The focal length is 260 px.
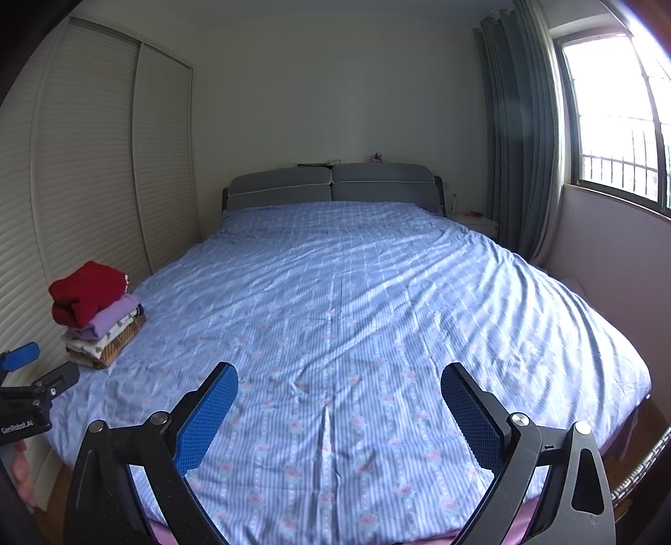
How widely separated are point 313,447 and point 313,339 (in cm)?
28.3

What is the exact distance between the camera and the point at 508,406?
368 mm

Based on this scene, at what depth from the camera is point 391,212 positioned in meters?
1.666

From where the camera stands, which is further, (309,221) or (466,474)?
(309,221)

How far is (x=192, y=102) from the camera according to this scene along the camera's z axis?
174.1 cm

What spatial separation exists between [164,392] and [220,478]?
0.264 meters

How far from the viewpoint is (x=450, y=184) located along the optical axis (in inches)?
86.92

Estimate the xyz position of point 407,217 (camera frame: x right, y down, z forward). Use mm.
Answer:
(446, -462, 1606)

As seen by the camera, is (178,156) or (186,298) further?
(178,156)

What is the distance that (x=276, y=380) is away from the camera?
474 millimetres

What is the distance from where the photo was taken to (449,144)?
2.036m

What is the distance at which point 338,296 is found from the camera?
76.8 cm

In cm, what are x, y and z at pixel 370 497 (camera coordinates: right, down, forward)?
(4.0, 27.0, 25.1)

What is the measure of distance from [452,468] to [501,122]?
8.156 ft

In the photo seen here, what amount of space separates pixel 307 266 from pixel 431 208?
1.398m

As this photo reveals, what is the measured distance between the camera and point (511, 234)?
1.858 m

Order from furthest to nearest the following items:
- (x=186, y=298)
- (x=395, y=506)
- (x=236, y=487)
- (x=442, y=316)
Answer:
1. (x=186, y=298)
2. (x=442, y=316)
3. (x=236, y=487)
4. (x=395, y=506)

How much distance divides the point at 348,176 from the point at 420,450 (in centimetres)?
201.7

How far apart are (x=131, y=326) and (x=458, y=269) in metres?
1.128

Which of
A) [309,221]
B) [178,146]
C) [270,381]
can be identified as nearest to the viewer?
[270,381]

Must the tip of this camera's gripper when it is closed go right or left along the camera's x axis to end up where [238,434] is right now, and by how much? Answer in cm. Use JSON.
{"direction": "left", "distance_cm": 16.5}

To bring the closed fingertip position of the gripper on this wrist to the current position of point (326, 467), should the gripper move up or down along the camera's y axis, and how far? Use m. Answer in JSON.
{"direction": "down", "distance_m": 0.214}

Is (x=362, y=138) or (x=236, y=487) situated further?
(x=362, y=138)

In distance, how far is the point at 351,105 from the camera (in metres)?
1.894

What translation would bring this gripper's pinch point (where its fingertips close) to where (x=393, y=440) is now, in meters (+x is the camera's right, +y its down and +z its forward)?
(0.081, 0.195, 0.209)

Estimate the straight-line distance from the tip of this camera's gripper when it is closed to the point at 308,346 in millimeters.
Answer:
454

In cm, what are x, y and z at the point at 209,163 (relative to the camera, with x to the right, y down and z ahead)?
(-123.8, -119.1, 203.4)
